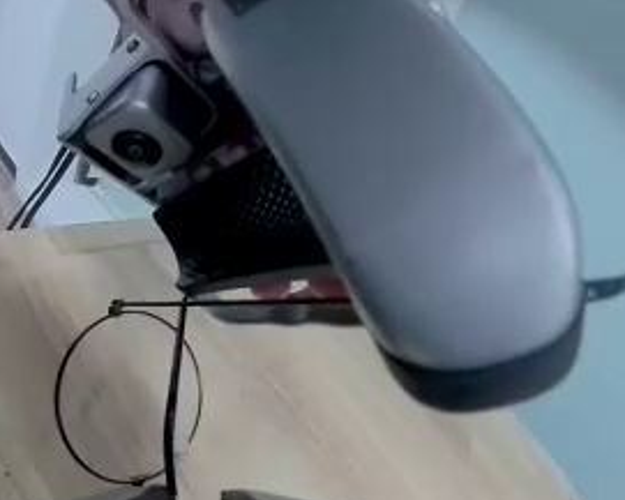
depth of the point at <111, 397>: 6.0 inches.
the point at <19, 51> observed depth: 53.0 inches.
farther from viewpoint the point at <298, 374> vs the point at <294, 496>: The point at <298, 374>.
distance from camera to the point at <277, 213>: 4.9 inches.
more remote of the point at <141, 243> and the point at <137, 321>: The point at <141, 243>.
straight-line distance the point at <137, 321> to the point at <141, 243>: 3.6 inches.
